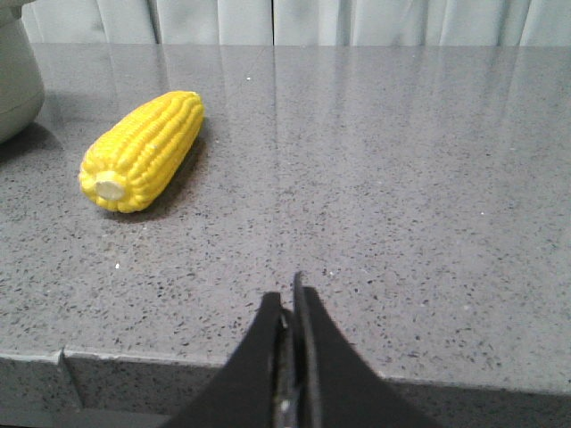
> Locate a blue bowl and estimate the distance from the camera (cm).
can't see any blue bowl
